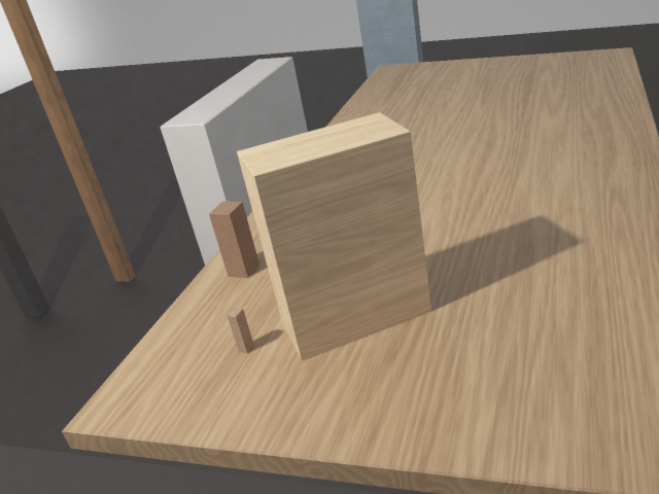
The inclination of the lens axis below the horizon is 29°.
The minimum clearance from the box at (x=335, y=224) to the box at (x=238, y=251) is 138 millimetres.
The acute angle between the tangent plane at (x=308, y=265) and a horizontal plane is 90°.
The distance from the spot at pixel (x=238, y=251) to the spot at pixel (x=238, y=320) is 173 millimetres.
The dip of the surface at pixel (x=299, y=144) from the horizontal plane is 0°.
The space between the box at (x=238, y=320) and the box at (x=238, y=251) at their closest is 154 millimetres.
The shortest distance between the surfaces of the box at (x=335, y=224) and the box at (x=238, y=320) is 42 millimetres.
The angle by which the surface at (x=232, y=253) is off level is 90°.
